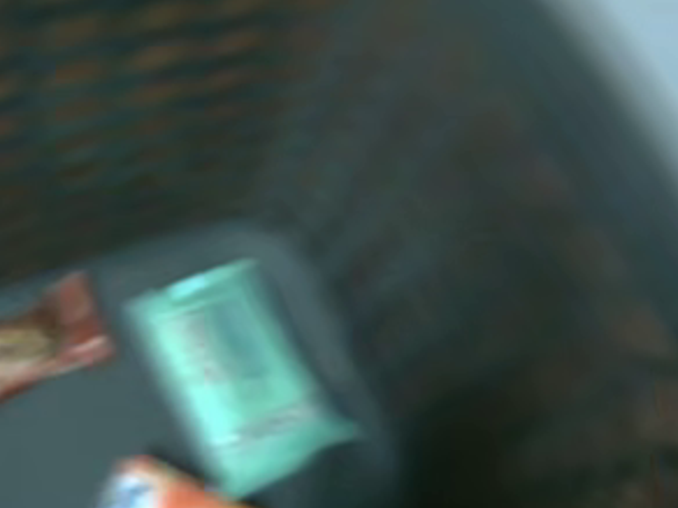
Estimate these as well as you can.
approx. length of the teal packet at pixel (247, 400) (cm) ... 12.7
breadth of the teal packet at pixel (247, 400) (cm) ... 7.8
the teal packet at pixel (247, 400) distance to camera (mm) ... 419
